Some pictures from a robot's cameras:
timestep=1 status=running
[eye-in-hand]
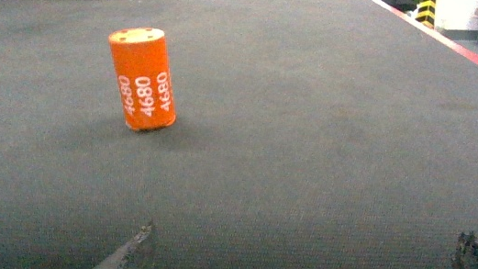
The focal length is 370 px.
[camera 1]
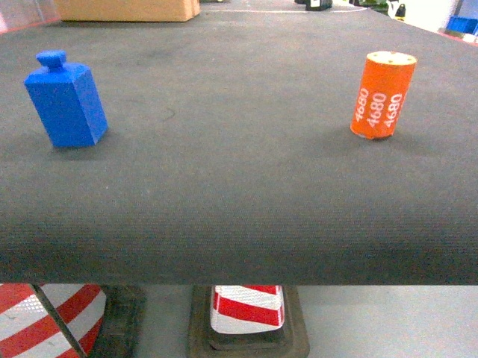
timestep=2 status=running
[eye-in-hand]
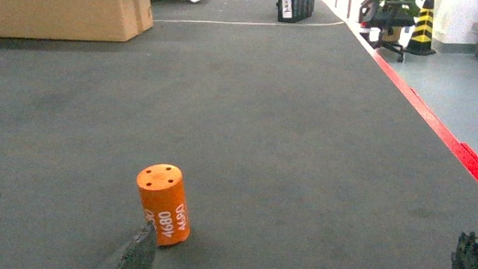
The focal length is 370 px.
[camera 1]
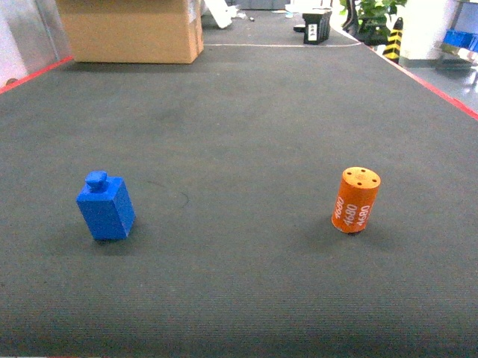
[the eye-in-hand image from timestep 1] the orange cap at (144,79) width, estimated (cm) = 4.3
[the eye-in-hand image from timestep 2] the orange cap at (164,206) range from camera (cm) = 36.4
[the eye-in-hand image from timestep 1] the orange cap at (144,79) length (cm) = 8.4
